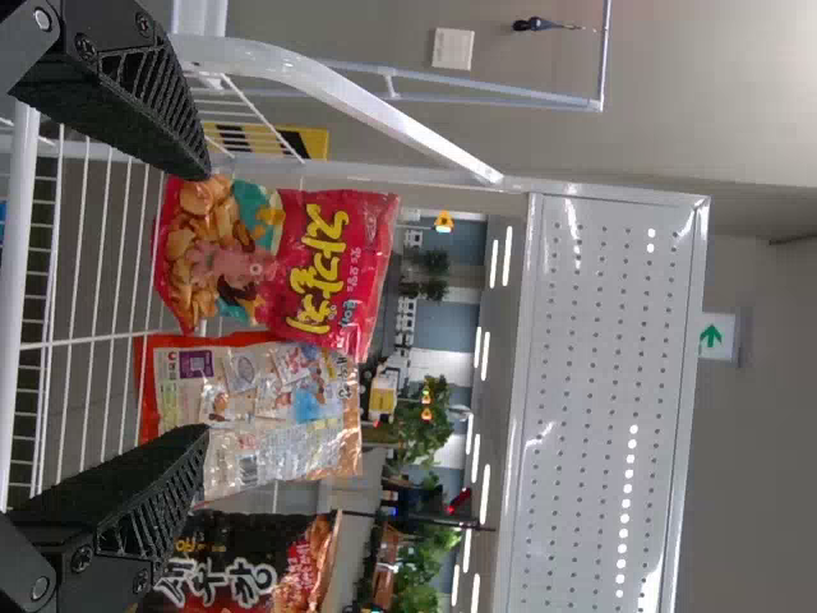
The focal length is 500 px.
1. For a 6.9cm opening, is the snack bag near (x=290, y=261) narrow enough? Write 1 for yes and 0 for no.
0
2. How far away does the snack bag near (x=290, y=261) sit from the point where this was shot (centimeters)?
about 45.2cm
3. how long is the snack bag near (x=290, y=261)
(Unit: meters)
about 0.212m
